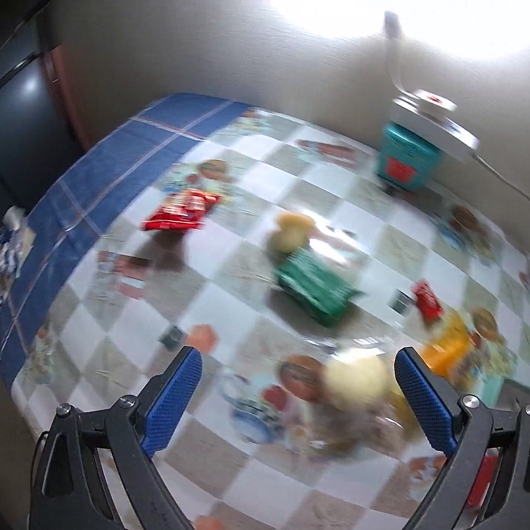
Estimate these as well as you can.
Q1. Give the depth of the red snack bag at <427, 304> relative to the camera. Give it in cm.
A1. The camera is 24.5 centimeters from the red snack bag at <427, 304>.

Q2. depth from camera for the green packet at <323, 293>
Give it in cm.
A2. Around 23.1 centimeters.

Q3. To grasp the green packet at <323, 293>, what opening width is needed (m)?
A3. Something like 0.044 meters.

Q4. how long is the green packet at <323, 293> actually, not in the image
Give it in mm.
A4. Best guess, 74 millimeters.

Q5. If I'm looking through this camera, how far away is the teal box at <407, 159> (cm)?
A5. The depth is 28.4 centimeters.

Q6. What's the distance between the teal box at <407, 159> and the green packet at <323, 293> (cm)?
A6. Best guess: 22.1 centimeters.

